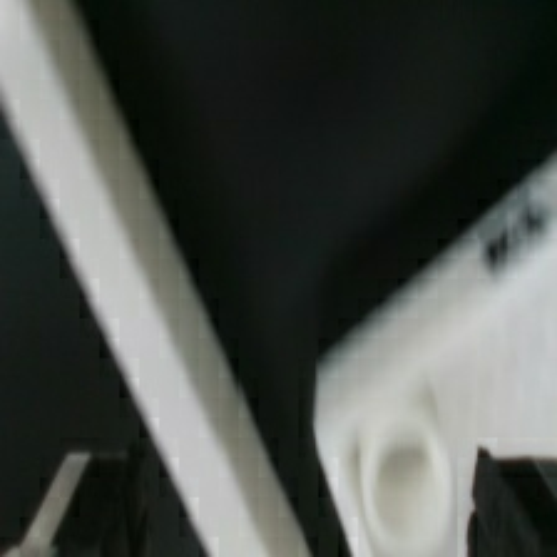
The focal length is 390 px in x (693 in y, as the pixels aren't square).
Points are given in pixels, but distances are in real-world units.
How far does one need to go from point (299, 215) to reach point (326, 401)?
0.04 metres

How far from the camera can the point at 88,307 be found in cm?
18.9

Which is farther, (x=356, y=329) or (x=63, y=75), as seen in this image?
(x=356, y=329)

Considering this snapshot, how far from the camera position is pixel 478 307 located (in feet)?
0.48

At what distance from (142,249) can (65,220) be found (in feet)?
0.09

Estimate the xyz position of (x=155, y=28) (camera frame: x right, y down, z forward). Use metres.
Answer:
(-0.053, -0.057, 0.163)

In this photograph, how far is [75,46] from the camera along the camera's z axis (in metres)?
0.16

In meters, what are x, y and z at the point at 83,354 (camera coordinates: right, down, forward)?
(-0.098, 0.022, 0.193)

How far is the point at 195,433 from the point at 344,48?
0.10m

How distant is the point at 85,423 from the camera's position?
7.85 inches

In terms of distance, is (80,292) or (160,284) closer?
(160,284)

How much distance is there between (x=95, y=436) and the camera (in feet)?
0.66

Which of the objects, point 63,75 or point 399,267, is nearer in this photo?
point 63,75

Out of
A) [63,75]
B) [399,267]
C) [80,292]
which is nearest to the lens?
[63,75]

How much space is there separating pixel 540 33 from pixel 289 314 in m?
0.11

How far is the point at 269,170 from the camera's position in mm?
166

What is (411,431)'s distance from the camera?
0.500ft

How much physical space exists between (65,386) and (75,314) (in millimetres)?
23

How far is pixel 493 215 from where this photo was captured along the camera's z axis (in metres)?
0.16

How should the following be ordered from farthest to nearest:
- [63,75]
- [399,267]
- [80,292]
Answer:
[80,292] → [399,267] → [63,75]

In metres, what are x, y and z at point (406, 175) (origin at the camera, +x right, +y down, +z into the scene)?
(0.050, -0.023, 0.159)

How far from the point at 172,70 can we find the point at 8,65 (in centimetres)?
5.8

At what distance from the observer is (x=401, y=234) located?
0.16 metres
